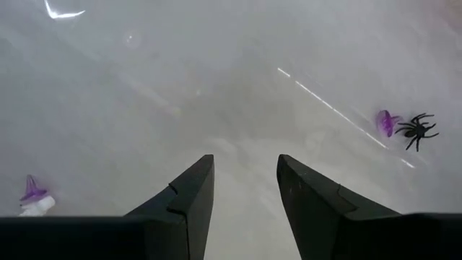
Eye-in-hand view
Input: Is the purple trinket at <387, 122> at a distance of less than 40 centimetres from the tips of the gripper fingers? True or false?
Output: True.
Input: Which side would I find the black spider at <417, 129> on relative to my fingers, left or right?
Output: Right, I think.
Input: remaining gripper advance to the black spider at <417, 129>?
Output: Roughly 9.8 centimetres ahead of the tips.
